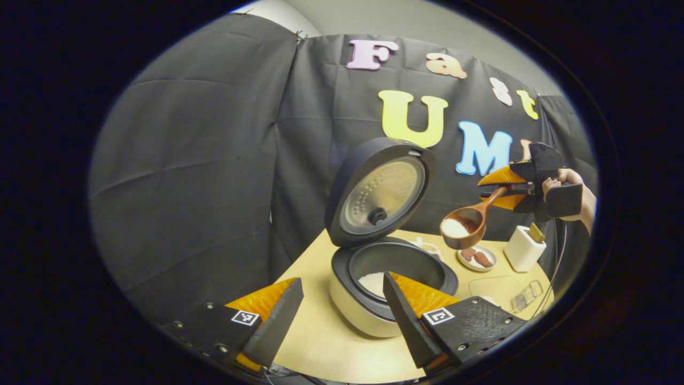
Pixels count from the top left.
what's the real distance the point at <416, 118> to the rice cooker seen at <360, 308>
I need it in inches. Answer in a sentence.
The estimated distance from the rice cooker seen at <360, 308> to the point at <416, 118> is 33.9 inches.
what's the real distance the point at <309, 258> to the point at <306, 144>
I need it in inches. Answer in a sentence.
The estimated distance from the point at <306, 144> to the point at <309, 258> is 24.1 inches.
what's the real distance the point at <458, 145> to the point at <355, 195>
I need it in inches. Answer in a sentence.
The estimated distance from the point at <355, 195> to the point at <458, 145> is 29.1 inches.
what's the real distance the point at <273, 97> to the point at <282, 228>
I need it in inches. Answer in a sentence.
The estimated distance from the point at <282, 228> to the point at <273, 97> is 34.1 inches.
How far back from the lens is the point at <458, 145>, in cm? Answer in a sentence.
The depth of the point at <458, 145> is 68.2 centimetres.
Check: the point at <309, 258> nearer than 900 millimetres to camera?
Yes.
